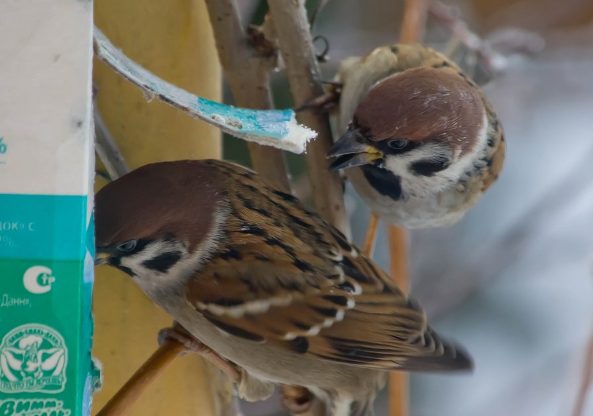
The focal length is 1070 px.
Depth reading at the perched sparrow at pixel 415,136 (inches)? 10.5 inches
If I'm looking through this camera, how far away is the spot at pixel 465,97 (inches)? 10.8 inches
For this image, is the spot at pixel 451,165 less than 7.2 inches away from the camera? no
